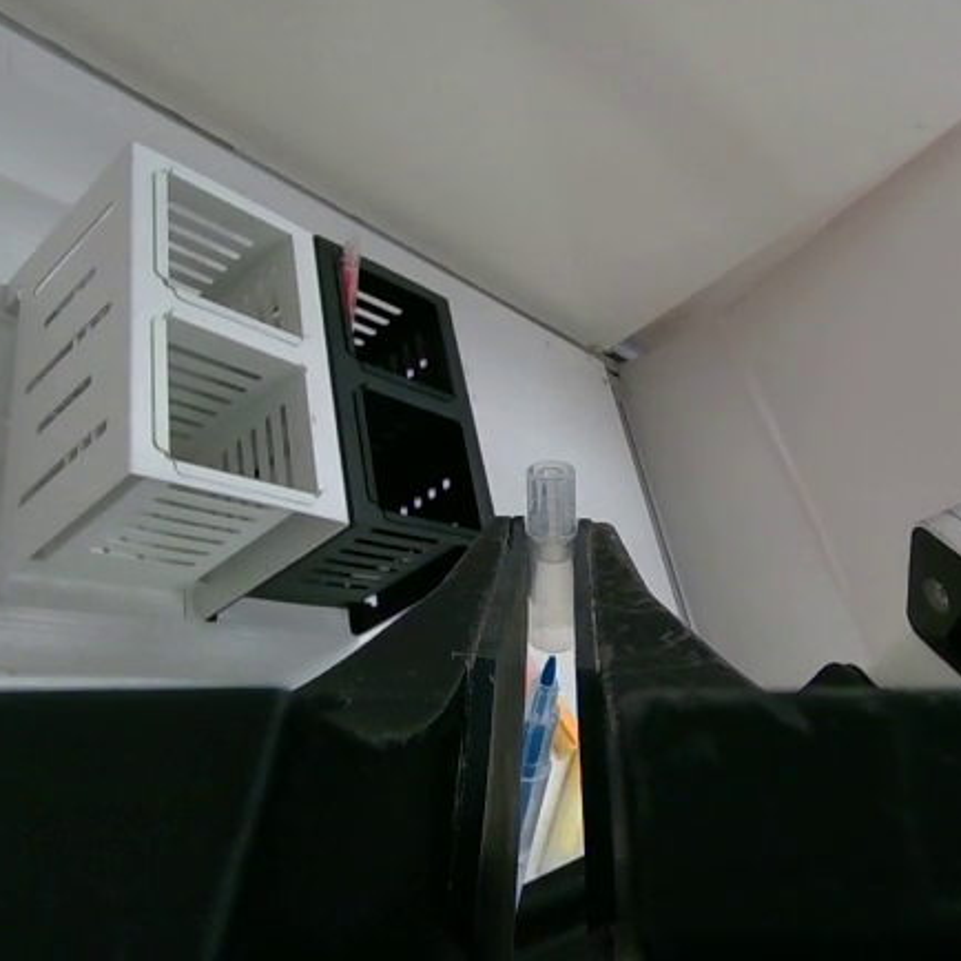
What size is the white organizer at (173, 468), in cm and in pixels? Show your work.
Actual size ≈ 21.7 cm
Edge pixels: (160, 595), (200, 178)
Apparent size = √((200 - 160)² + (595 - 178)²) = 419 px
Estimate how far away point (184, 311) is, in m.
0.390
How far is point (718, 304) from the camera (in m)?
1.080
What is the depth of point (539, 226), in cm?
87.4
